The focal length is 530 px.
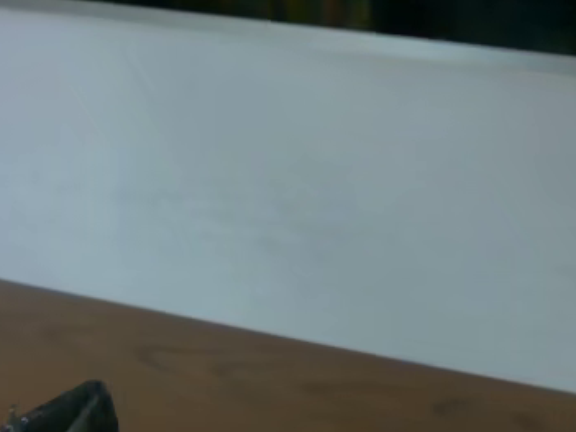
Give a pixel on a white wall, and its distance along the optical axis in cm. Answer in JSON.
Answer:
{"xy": [376, 191], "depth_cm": 61.2}

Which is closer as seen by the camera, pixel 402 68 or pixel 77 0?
pixel 402 68

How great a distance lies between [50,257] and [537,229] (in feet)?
2.066

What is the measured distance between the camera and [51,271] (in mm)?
772

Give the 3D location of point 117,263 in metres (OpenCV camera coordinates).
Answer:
(-0.219, 0.063, 0.737)

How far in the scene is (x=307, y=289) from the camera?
0.660 m

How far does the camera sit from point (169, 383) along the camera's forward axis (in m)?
0.557

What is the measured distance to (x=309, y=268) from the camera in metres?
0.654

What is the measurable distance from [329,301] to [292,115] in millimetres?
226

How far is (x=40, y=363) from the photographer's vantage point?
0.580 m

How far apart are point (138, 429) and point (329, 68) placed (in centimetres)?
41.4

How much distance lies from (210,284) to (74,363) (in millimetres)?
181

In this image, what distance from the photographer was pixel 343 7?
2.238ft

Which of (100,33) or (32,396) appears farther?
(100,33)

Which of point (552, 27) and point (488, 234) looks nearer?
point (488, 234)

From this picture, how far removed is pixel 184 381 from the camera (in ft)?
1.843

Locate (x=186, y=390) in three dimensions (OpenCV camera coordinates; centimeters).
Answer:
(-9.9, 17.4, 54.5)

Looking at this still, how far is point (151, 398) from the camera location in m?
0.529
